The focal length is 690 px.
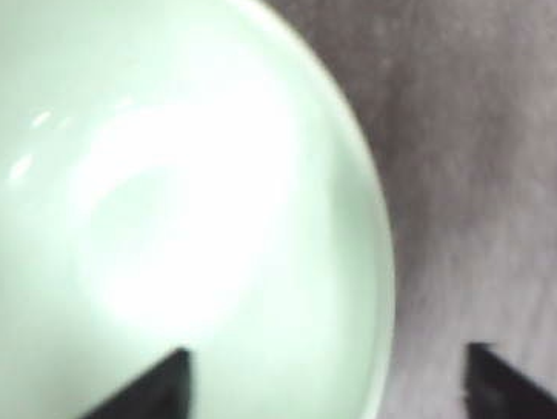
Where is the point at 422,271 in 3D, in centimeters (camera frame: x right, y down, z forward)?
(3.6, 1.6, 17.3)

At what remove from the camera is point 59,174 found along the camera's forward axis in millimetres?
203

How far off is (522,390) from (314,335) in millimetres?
73

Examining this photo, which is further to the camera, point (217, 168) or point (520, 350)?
point (217, 168)

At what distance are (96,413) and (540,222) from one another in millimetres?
113

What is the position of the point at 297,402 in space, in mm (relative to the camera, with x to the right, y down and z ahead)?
(5, 45, 164)

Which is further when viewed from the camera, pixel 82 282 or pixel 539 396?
pixel 82 282

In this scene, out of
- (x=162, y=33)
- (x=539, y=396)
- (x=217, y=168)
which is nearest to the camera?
(x=539, y=396)

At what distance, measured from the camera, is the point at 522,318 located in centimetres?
16.6

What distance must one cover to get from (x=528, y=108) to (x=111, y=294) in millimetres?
122

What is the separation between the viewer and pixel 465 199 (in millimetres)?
170

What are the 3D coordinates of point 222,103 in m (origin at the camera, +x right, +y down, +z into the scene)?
(-0.015, -0.028, 0.183)

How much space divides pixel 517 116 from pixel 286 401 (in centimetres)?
8.9

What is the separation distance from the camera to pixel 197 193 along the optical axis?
0.626ft

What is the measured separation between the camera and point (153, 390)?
0.354ft

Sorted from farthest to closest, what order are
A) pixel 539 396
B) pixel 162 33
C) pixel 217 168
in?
pixel 217 168 > pixel 162 33 > pixel 539 396

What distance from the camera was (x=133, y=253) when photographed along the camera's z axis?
0.20m

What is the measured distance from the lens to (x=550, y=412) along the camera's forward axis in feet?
0.32

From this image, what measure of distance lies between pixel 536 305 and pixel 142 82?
115mm

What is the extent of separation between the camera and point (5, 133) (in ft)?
0.62

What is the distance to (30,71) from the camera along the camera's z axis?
0.584 ft

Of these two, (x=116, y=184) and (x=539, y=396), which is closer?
(x=539, y=396)

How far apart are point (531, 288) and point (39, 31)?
0.13 meters
